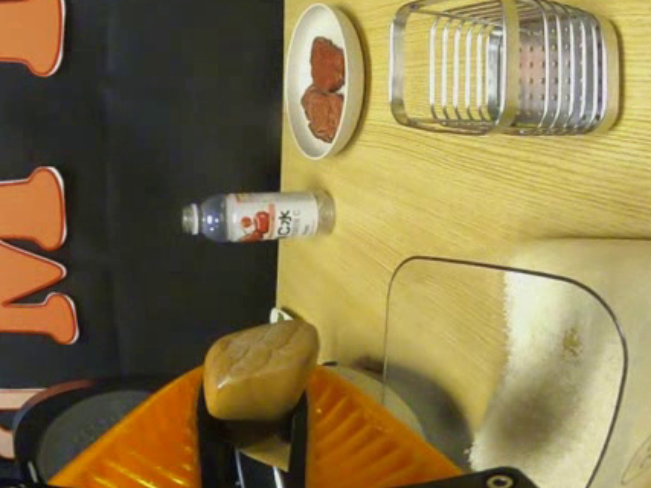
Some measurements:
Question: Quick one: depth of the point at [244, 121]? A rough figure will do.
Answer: 31 in.

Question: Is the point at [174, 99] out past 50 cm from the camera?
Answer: Yes.

